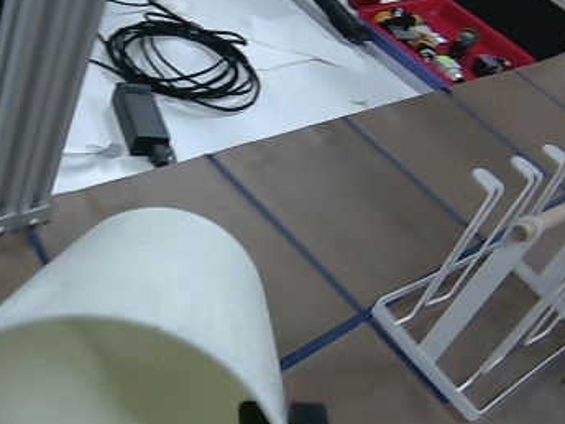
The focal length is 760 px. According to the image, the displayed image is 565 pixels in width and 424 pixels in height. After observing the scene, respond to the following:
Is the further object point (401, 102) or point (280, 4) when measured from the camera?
point (280, 4)

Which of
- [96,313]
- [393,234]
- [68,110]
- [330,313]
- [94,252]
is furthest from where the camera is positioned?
[393,234]

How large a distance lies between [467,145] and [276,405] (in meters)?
0.940

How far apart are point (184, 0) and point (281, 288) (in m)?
0.661

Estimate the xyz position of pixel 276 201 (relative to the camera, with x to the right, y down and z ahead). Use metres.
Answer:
(-0.006, -0.011, 0.791)

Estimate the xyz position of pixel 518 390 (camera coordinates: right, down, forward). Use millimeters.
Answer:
(217, 164, 728)

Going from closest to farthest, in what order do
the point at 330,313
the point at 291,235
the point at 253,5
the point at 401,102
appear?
the point at 330,313 < the point at 291,235 < the point at 401,102 < the point at 253,5

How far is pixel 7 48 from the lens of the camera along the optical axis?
491 millimetres

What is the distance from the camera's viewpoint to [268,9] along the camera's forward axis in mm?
1295

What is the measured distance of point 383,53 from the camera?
1321 mm

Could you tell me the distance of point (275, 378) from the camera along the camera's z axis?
6.19 inches

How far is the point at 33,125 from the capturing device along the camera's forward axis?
1.771 feet

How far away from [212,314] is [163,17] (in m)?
1.023

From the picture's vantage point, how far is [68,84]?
538 millimetres

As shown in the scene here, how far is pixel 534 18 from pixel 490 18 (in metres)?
0.156

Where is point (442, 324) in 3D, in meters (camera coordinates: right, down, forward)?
(0.137, 0.096, 0.669)

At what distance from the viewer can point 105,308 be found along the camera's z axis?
0.471 feet

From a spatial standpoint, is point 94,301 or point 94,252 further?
point 94,252

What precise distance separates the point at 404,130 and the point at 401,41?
1.299 ft

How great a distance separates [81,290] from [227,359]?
0.113 feet

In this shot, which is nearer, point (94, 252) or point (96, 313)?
point (96, 313)

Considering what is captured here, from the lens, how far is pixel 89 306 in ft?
0.473

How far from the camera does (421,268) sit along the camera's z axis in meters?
0.804
